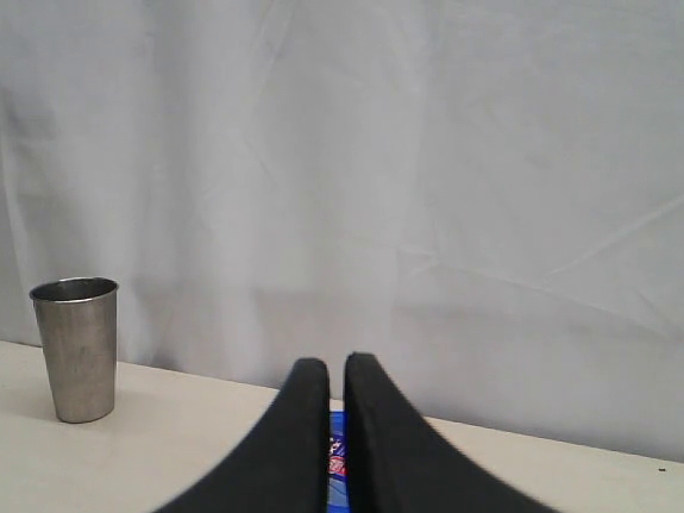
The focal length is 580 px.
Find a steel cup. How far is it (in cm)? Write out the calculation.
Position in the image: (77, 348)
Opposite edges: (74, 279), (74, 423)
Span in pixels = 423 − 279 = 144 px
Physical span ≈ 16.7 cm
Depth = focal length × physical span / span in pixels = 580 × 16.7 / 144 = 67.3 cm
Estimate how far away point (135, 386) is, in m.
0.767
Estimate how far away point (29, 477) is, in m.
0.573
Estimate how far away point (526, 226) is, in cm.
62.3
